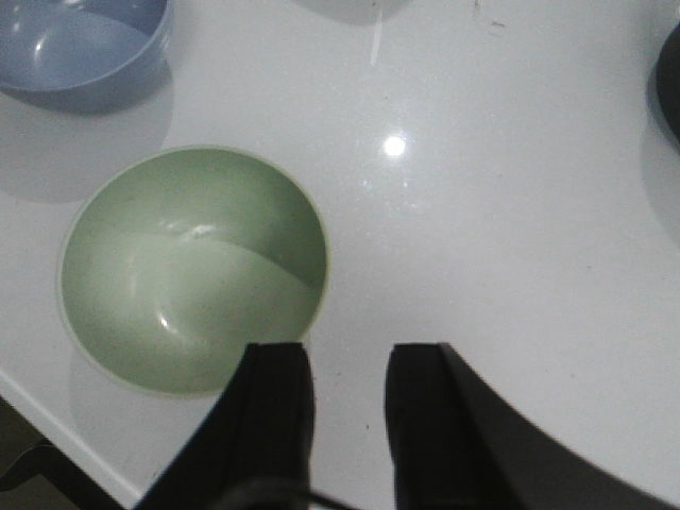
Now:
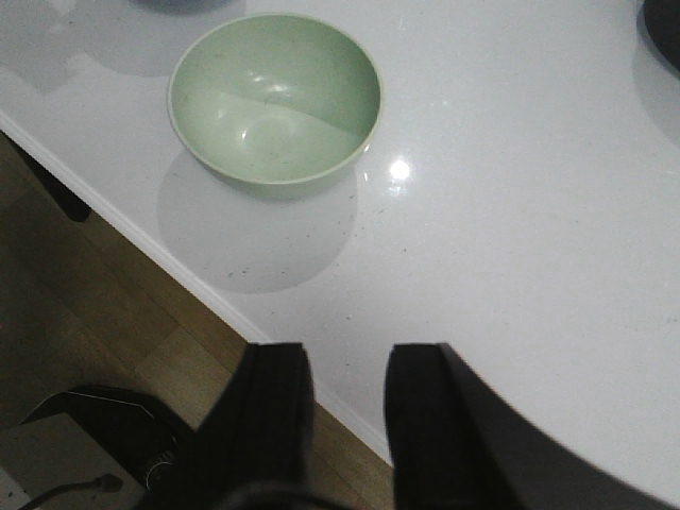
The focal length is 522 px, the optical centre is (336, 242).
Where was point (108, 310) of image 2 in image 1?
hidden
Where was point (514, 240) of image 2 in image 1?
hidden
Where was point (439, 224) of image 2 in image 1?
hidden
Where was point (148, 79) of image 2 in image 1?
[55, 207]
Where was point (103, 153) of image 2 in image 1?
[3, 314]
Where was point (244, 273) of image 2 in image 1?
hidden
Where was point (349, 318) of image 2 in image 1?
out of view
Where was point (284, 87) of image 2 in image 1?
[215, 221]
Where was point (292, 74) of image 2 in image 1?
[223, 207]
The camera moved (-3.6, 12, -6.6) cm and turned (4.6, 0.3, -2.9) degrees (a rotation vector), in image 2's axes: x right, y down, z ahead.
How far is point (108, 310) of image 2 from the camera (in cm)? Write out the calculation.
In image 1: hidden, so can't triangulate
Depth ≈ 106.9 cm
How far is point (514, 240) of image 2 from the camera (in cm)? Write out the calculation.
In image 1: hidden, so can't triangulate
Depth ≈ 36.1 cm
